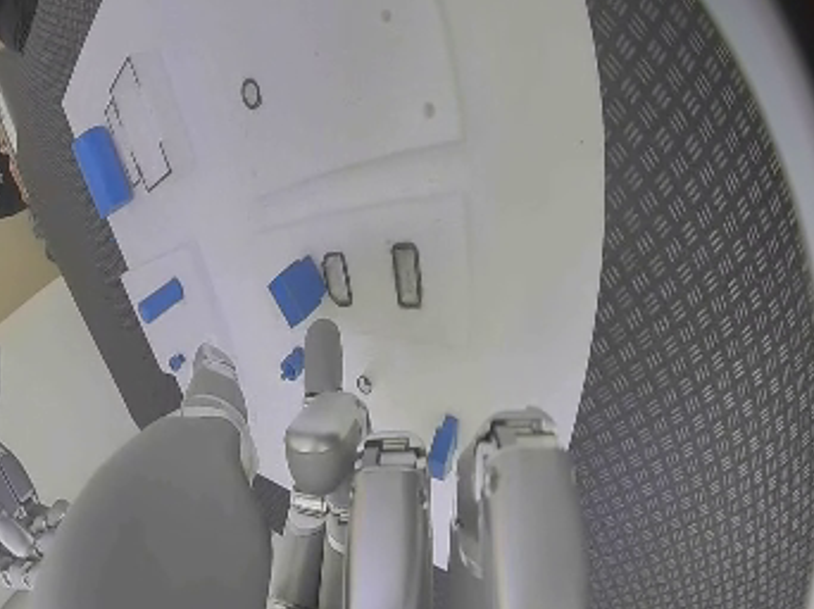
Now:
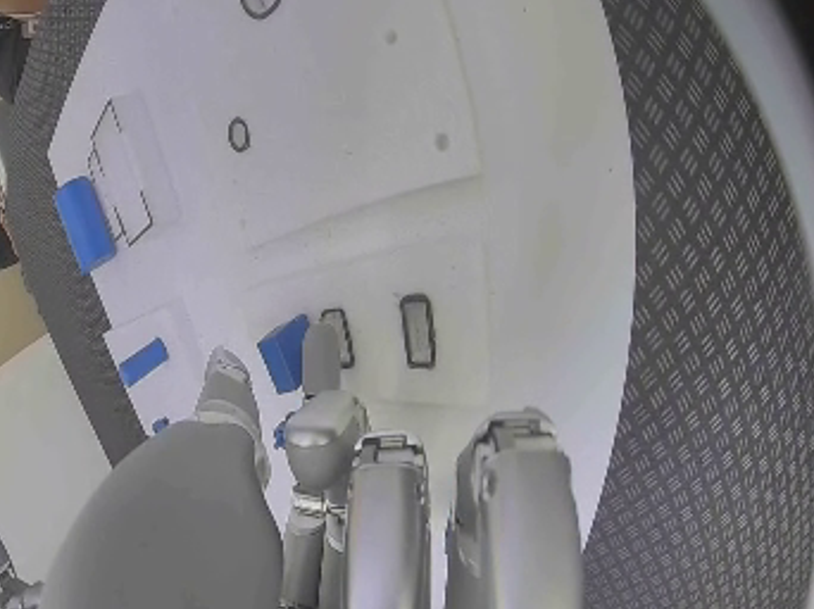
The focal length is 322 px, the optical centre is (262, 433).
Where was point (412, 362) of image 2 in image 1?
[402, 302]
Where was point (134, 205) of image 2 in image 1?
[152, 154]
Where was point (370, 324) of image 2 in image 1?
[365, 268]
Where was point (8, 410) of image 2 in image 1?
[22, 354]
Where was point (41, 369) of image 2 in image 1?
[57, 311]
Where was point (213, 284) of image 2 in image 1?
[226, 228]
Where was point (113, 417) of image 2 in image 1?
[128, 357]
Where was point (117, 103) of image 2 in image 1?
[136, 59]
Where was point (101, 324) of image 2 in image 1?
[118, 267]
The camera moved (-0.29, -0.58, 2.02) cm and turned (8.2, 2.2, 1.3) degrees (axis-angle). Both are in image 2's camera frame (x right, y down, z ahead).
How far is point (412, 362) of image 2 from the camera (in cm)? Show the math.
Same point in image 1: (402, 302)
Lens distortion: too large to triangulate
Depth ≈ 11.6 cm
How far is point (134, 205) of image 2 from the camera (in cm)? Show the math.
Same point in image 1: (152, 154)
Lens distortion: too large to triangulate
Depth ≈ 16.5 cm
